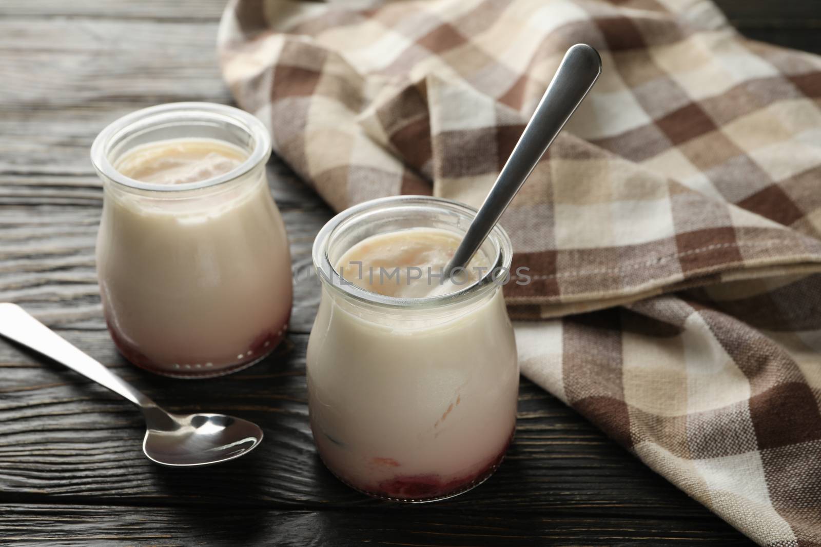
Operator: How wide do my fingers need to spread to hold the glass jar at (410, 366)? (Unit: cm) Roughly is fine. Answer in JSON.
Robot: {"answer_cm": 7}
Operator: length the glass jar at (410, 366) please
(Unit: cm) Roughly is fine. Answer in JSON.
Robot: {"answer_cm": 10}
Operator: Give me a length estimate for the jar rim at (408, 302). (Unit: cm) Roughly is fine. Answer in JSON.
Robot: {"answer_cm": 6}
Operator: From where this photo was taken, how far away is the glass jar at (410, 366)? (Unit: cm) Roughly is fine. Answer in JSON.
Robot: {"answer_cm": 41}
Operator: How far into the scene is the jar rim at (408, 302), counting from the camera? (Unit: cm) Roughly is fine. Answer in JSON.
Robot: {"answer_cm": 39}
